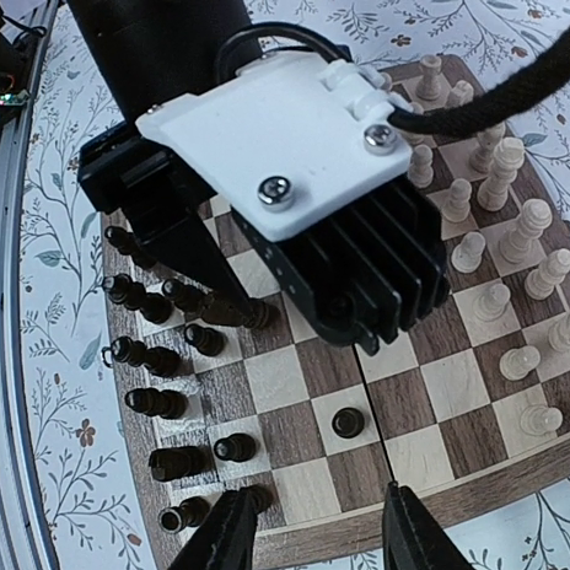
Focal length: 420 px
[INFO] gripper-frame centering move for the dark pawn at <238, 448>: left: 3.5 centimetres, down: 6.1 centimetres
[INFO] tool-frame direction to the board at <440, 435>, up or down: down
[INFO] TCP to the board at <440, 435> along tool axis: 8.2 centimetres
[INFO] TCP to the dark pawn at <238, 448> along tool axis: 7.7 centimetres
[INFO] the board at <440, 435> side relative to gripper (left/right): right
